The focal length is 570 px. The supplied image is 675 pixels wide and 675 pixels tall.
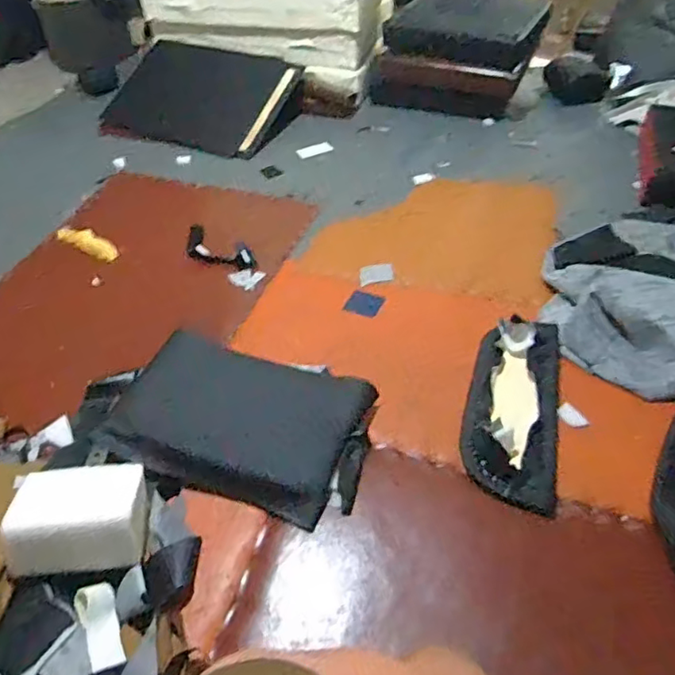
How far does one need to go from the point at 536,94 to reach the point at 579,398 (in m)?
1.181

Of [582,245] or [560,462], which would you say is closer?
[560,462]

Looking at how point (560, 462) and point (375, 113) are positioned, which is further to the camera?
point (375, 113)

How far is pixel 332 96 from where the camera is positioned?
1.941 metres

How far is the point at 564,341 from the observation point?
121.6cm

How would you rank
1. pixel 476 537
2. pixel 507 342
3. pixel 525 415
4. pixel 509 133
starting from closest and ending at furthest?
pixel 476 537 → pixel 525 415 → pixel 507 342 → pixel 509 133

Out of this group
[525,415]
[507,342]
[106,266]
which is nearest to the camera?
[525,415]

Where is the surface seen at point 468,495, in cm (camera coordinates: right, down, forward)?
(22.5, 27.0, 100.3)

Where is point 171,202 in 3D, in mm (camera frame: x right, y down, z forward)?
(-461, -376, 1576)

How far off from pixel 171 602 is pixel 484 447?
0.559 m

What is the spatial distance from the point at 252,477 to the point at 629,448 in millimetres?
687

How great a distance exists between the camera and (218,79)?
6.495 ft

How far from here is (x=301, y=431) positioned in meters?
1.061

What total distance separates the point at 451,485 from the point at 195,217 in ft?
3.310

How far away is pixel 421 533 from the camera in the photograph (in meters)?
0.954

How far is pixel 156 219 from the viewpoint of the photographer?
155.5 cm

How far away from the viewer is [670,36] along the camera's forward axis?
75.19 inches

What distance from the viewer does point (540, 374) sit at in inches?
44.25

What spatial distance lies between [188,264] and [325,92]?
0.855 metres

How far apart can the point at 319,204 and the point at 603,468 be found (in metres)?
1.032

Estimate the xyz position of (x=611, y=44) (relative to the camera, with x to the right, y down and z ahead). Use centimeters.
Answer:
(101.4, -108.5, 207.3)

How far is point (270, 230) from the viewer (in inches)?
62.55

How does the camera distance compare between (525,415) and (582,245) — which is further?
(582,245)
